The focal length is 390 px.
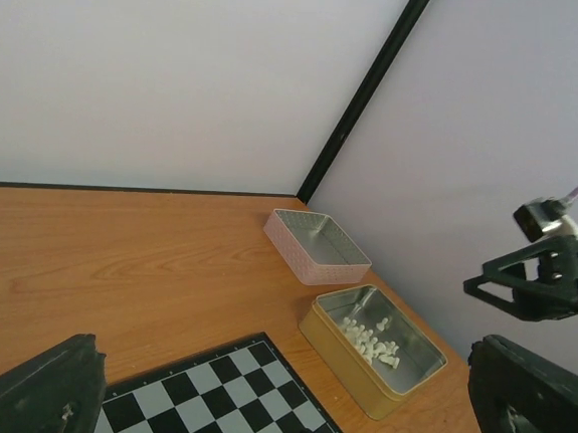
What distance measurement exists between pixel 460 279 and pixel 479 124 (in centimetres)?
33.1

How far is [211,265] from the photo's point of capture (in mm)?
638

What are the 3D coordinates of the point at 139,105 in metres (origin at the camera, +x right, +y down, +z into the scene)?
(-0.253, -0.187, 0.657)

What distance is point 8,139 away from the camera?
0.563 meters

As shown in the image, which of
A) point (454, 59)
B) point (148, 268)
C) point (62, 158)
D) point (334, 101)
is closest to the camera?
point (148, 268)

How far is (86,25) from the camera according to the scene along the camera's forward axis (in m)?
0.533

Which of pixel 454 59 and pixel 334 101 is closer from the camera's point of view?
pixel 454 59

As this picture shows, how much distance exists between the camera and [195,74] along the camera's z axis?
0.685 m

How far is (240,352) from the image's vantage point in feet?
1.622

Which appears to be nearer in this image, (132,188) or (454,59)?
(132,188)

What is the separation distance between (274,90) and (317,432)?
63.6cm

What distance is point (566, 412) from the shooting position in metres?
0.065

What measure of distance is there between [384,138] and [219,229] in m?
0.480

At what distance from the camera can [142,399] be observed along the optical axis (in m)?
0.383

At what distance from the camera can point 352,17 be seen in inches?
32.27

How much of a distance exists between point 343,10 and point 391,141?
12.44 inches

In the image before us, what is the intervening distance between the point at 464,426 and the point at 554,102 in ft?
1.950

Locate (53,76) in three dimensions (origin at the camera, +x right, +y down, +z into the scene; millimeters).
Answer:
(-335, -199, 548)

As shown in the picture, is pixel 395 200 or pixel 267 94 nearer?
pixel 267 94

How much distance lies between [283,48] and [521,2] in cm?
47.0

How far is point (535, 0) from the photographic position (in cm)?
75.0

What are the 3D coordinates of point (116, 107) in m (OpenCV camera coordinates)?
(-0.283, -0.178, 0.635)

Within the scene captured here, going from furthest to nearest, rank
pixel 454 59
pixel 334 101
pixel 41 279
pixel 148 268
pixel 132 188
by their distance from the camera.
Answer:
pixel 334 101 → pixel 454 59 → pixel 132 188 → pixel 148 268 → pixel 41 279
